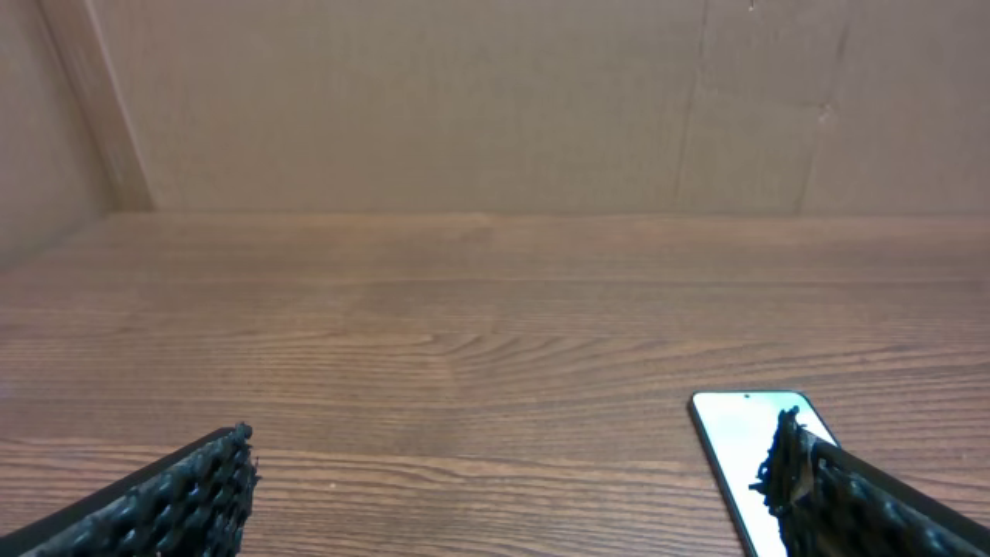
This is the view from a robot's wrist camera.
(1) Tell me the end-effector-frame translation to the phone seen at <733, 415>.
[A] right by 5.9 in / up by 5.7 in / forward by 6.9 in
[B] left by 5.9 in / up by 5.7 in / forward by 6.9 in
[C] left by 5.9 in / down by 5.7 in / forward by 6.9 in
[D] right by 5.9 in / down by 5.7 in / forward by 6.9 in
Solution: D
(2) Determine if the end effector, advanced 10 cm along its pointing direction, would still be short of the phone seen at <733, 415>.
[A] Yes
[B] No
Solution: A
